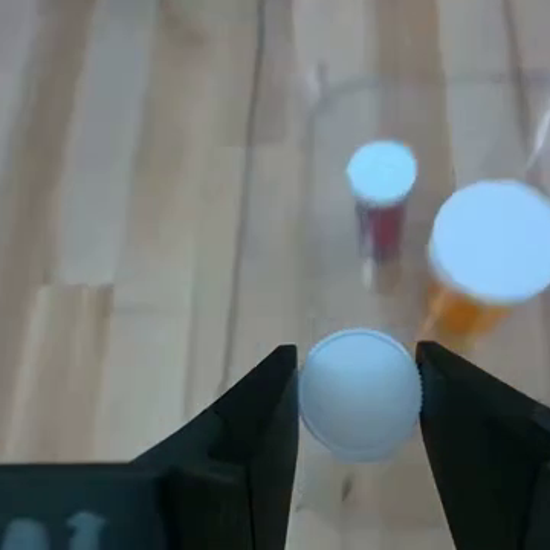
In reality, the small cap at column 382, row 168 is 2.6 cm wide.
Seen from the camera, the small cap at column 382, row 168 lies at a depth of 18.8 cm.
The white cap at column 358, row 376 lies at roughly 9.8 cm from the camera.
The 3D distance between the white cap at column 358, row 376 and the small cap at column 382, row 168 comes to 11.0 cm.
